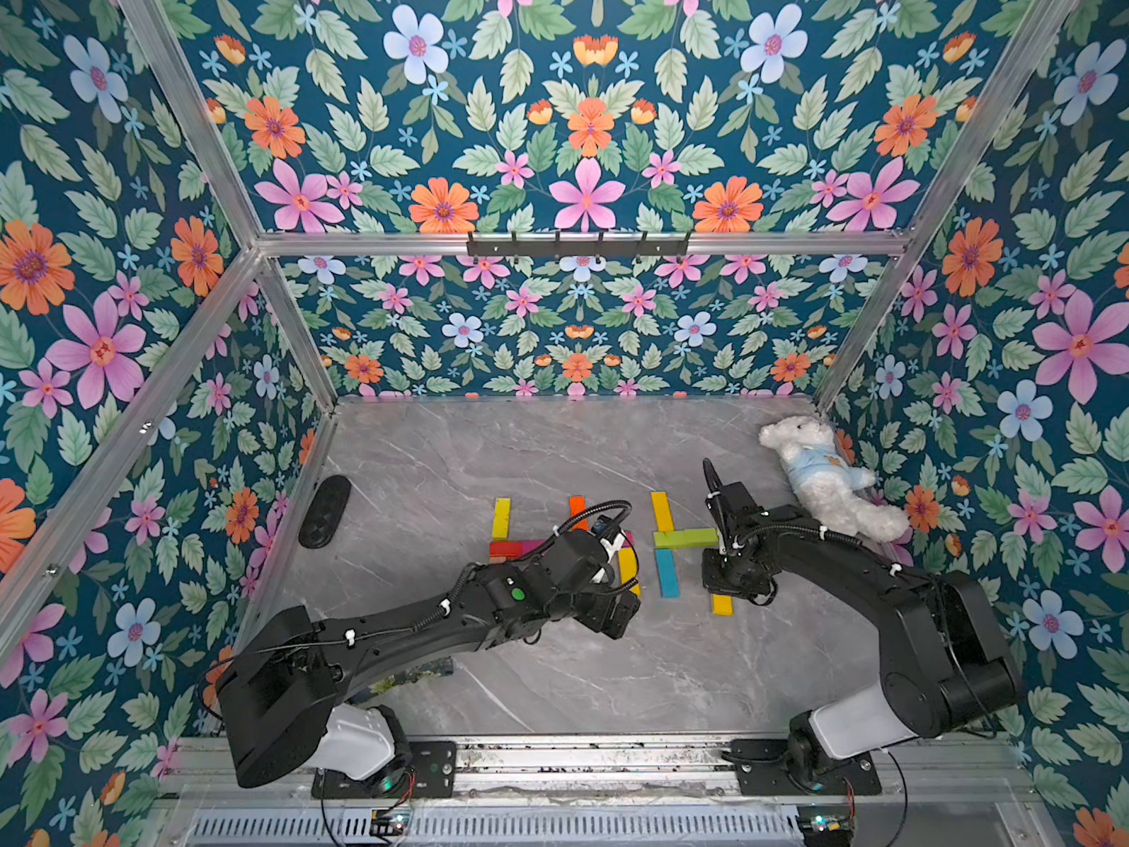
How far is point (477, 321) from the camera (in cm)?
110.3
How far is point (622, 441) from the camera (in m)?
1.148
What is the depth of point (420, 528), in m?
1.009
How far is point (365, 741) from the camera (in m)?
0.581
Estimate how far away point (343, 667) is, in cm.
43.8
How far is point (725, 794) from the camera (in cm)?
73.4
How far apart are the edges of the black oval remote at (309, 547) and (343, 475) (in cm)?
17.0
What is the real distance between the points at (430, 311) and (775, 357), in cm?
77.6
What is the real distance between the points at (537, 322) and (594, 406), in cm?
24.6
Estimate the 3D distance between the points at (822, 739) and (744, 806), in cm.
17.2
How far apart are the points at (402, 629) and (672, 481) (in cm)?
72.8
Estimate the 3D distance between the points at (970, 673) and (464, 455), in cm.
89.3
